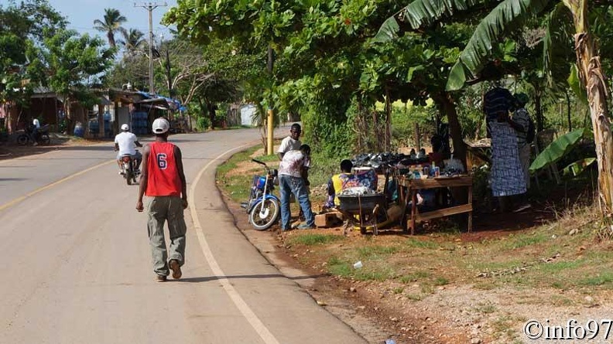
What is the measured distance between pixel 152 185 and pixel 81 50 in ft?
126

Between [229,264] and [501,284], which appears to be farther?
[229,264]

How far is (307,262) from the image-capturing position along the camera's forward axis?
11.4 m

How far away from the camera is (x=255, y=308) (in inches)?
317

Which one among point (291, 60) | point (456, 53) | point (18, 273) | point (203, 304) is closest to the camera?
point (203, 304)

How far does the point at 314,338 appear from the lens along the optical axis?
276 inches

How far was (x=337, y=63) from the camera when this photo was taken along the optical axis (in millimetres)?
12500

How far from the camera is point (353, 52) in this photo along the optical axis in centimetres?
1343

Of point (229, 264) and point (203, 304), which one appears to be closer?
point (203, 304)

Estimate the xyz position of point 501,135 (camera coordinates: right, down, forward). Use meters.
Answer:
(3.25, -0.61, 13.16)

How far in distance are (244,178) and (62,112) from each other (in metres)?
30.5

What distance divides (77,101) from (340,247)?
38.7 m

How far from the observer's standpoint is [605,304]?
725 centimetres

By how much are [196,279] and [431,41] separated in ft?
18.5

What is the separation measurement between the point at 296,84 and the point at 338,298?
471 centimetres

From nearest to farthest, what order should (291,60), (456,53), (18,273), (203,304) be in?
(203,304), (18,273), (456,53), (291,60)

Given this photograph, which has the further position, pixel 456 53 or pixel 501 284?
pixel 456 53

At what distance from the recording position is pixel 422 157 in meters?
14.1

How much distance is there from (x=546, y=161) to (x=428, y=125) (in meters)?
13.5

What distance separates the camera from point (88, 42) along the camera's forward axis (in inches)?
1821

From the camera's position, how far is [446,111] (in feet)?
45.9

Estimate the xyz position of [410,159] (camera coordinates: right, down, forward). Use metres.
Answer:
(1.82, -0.22, 13.84)

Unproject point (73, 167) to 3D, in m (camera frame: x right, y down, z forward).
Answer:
(-8.23, -0.16, 27.84)
